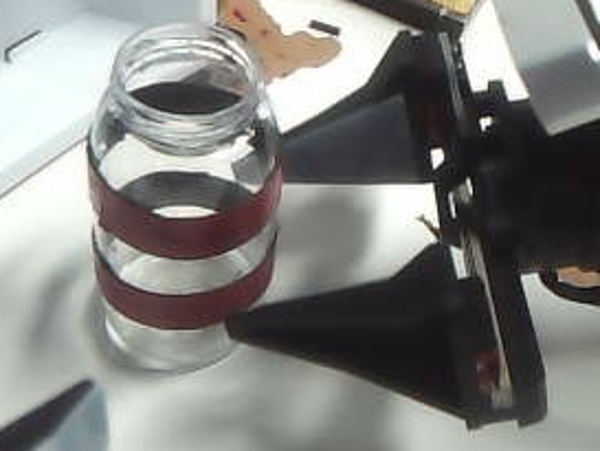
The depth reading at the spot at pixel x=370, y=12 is 538 millimetres.
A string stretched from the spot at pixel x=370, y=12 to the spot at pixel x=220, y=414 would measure 255 millimetres.
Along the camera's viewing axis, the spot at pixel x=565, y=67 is 253 millimetres out.
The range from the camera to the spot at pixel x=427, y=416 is 384 millimetres.
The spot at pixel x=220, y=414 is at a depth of 377 millimetres.
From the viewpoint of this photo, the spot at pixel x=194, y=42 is 310 millimetres away.
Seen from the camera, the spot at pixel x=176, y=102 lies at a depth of 310 millimetres.
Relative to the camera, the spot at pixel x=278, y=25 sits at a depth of 521 millimetres.
